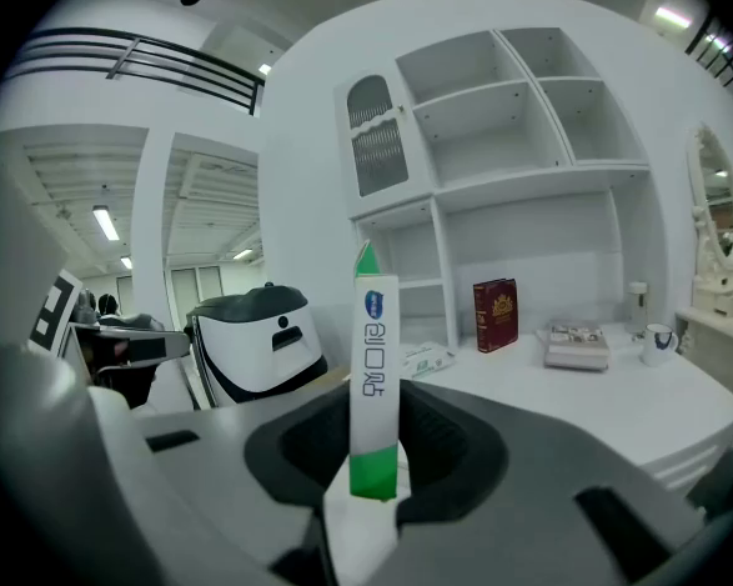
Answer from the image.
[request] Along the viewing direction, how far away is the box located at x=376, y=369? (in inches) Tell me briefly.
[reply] The box located at x=376, y=369 lies at roughly 4 inches from the camera.
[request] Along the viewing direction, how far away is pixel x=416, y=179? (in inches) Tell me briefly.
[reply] Pixel x=416, y=179 lies at roughly 20 inches from the camera.
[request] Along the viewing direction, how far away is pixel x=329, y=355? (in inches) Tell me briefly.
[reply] Pixel x=329, y=355 lies at roughly 50 inches from the camera.
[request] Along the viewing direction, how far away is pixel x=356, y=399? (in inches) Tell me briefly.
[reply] Pixel x=356, y=399 lies at roughly 4 inches from the camera.
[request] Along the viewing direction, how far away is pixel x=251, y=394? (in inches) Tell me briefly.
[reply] Pixel x=251, y=394 lies at roughly 26 inches from the camera.
